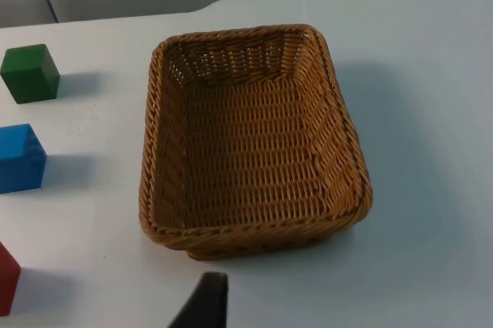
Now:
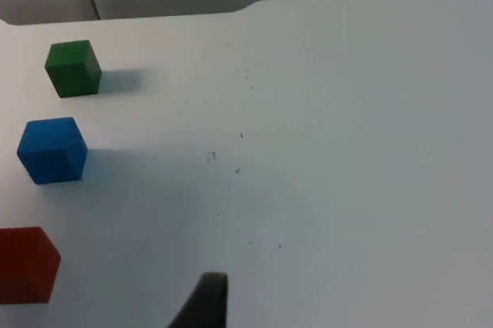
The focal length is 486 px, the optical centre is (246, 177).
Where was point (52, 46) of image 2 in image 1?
[7, 51]
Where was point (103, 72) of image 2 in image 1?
[61, 76]
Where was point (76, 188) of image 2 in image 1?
[35, 197]
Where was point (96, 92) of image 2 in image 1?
[54, 97]
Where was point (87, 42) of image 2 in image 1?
[44, 46]
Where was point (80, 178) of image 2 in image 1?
[39, 187]
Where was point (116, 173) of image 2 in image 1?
[77, 179]
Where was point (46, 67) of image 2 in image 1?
[1, 73]
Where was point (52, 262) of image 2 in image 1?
[11, 274]
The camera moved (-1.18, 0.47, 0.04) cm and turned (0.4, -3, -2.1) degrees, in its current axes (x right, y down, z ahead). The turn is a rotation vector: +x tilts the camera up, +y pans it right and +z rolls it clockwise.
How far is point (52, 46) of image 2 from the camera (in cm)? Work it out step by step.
In image 1: (7, 51)
Lens distortion: small
Corrected for the turn = (7, 51) rotated by (-0.4, 3, 2.1) degrees = (43, 50)
Parallax in x = 43 − 52 = -9 px, too small to triangulate
Depth by eye ≈ 63.2 cm
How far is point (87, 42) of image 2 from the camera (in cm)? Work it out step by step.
In image 1: (44, 46)
Lens distortion: small
Corrected for the turn = (44, 46) rotated by (-0.4, 3, 2.1) degrees = (78, 45)
Parallax in x = 78 − 87 = -9 px, too small to triangulate
Depth by eye ≈ 63.3 cm
